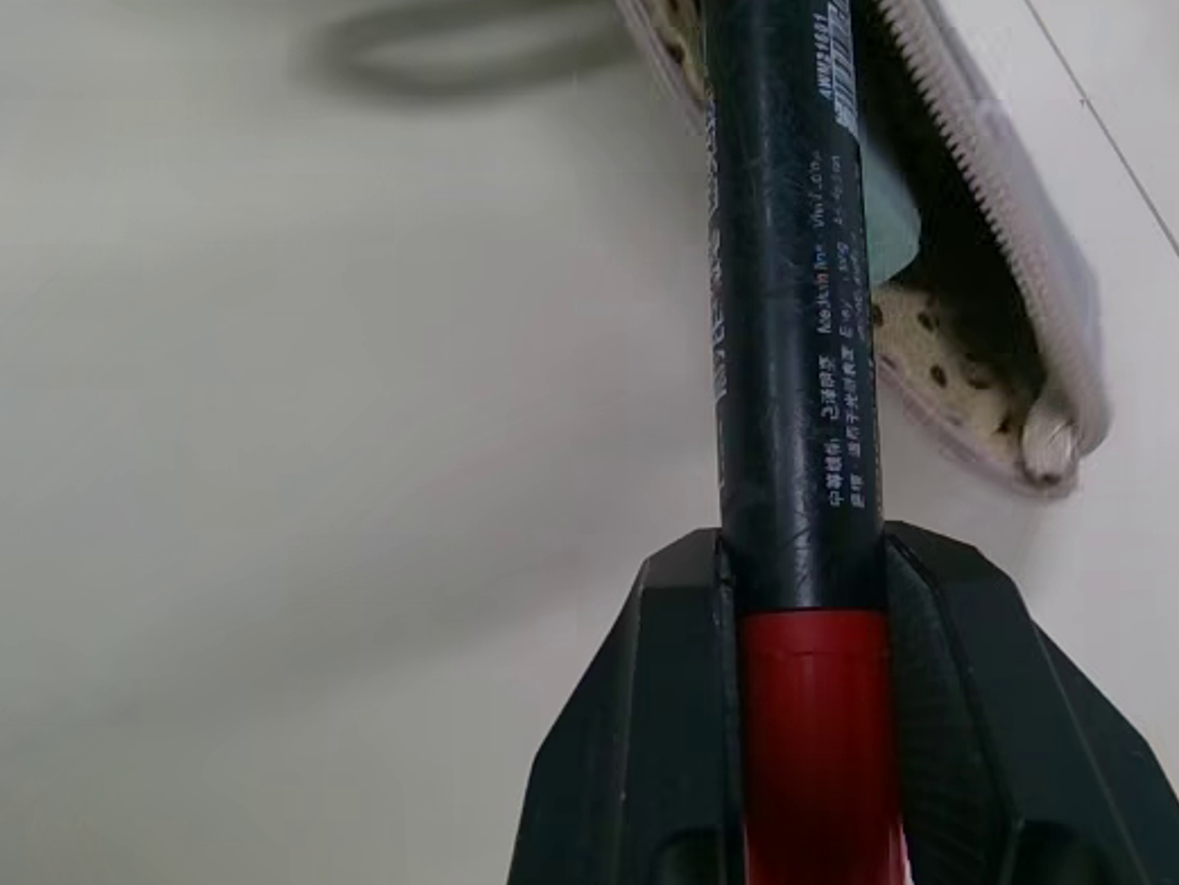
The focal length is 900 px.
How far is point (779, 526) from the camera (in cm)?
8.8
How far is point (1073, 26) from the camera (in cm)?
30.0
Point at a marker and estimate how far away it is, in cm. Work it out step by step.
Position in the image: (795, 390)
Endpoints: (720, 465), (876, 456)
Size in pixels = √((876 - 720)² + (465 - 456)²) = 156 px
Physical size ≈ 1.6 cm
Depth = focal length × physical size / size in pixels = 900 × 1.6 / 156 = 9.2 cm
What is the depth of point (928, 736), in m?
0.074
